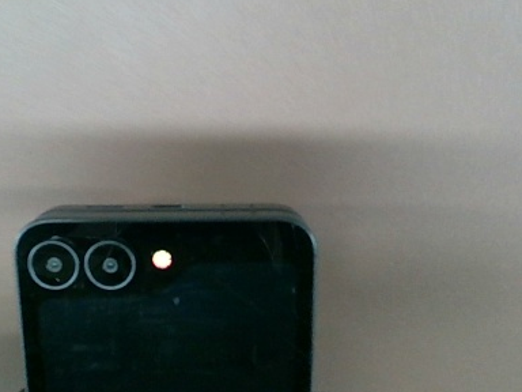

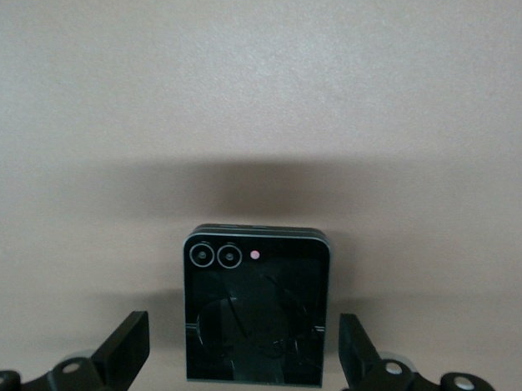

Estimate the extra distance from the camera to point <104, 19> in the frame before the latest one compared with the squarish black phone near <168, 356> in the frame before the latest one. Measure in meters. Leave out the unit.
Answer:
0.047
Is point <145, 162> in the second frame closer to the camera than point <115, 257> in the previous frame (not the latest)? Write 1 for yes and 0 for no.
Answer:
0
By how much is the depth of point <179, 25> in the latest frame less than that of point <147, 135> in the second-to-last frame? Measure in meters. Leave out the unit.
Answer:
0.037
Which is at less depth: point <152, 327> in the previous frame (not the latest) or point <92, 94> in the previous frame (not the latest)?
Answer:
point <152, 327> in the previous frame (not the latest)
